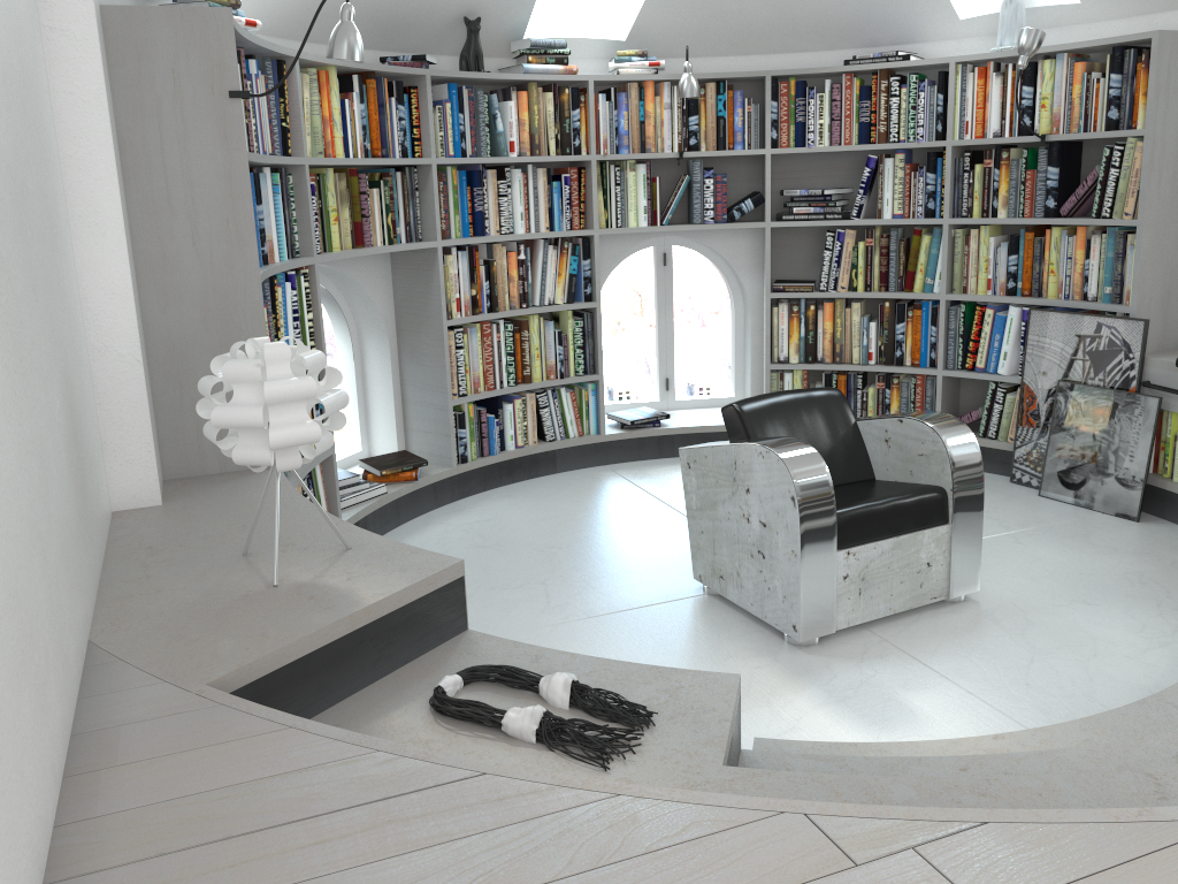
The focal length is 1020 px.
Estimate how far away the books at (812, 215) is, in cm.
555.8
